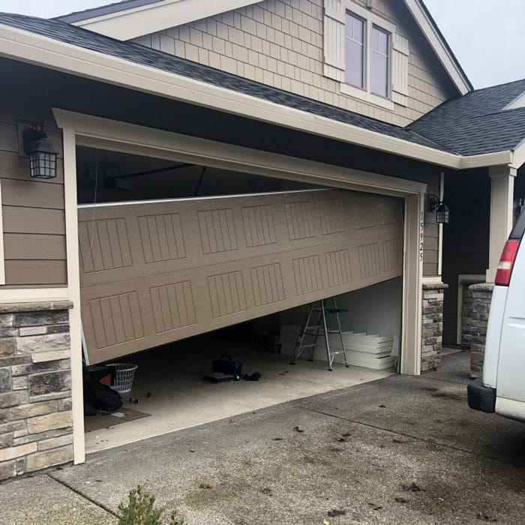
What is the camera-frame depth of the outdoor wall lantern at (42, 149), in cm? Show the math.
Edge pixels: (33, 126), (48, 179)
True size parallel to the image plane ≈ 37.3 cm
Size in pixels = √((48 - 33)² + (179 - 126)²) = 55 px
Focal length ≈ 510 px
Distance from the camera = focal length · true size / size in pixels = 510 · 37.3 / 55 = 345.9 cm
